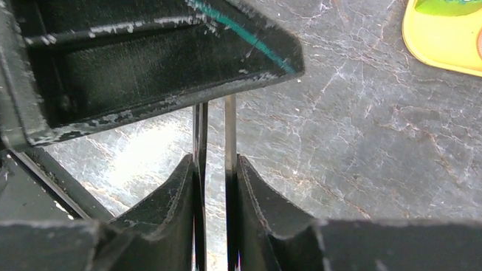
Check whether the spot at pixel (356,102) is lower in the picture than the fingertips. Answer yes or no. No
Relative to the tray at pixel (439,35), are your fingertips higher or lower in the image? Lower
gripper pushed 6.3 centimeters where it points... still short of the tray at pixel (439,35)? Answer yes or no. Yes
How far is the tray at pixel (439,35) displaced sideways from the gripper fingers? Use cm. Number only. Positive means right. 18.8
